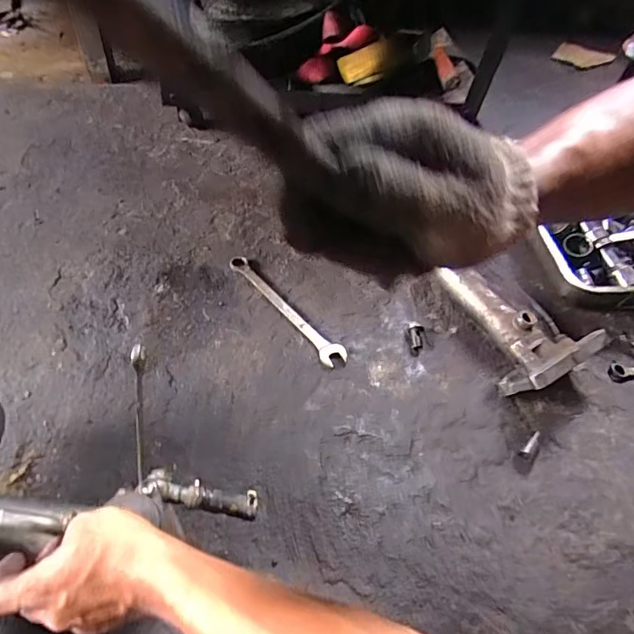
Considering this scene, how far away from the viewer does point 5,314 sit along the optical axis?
2.077 ft

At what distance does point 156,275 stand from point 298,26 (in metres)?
0.576

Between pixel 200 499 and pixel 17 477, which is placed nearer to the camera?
pixel 200 499

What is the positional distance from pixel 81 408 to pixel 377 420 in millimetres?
379

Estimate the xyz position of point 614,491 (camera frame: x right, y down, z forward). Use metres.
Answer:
(0.361, 0.213, 0.578)

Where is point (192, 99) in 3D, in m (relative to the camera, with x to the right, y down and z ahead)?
(-0.258, -0.442, 0.901)

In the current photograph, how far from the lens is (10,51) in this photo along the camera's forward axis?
1056 mm

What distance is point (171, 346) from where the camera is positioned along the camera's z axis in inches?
24.61

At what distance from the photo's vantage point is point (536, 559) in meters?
0.522

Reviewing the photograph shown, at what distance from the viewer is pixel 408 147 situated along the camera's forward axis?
18.7 centimetres

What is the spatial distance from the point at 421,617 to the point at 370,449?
0.178 m

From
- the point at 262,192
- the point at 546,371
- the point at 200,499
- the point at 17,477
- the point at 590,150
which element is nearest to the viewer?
the point at 590,150

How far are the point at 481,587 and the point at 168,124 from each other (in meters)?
0.956

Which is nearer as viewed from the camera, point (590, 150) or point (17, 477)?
point (590, 150)

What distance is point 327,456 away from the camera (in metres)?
0.559

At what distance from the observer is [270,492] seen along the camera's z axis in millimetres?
526

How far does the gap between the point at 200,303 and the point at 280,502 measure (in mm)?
314

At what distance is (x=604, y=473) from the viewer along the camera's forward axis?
0.591 m

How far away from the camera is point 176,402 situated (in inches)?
22.70

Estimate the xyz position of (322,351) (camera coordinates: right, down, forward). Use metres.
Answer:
(0.005, 0.048, 0.645)

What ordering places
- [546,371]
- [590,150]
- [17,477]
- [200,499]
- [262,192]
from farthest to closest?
[262,192] > [546,371] > [17,477] > [200,499] > [590,150]

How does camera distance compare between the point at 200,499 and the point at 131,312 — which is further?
the point at 131,312

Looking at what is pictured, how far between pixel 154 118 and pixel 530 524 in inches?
38.70
